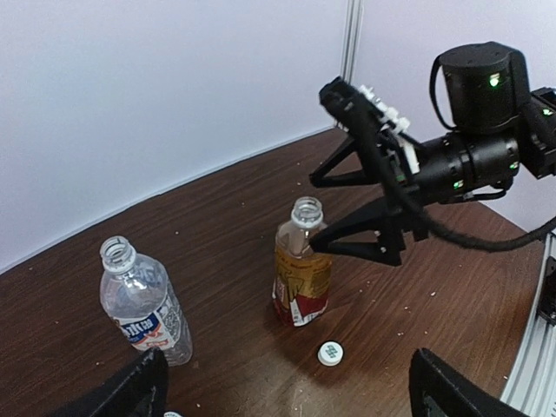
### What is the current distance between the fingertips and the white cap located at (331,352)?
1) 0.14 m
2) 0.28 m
2

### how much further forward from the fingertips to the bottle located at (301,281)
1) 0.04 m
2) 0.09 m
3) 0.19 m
3

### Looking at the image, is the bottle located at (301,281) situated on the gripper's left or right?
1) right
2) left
1

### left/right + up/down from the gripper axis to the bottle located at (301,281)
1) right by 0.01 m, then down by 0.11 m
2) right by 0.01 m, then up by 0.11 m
1

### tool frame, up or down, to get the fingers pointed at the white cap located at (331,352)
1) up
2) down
2

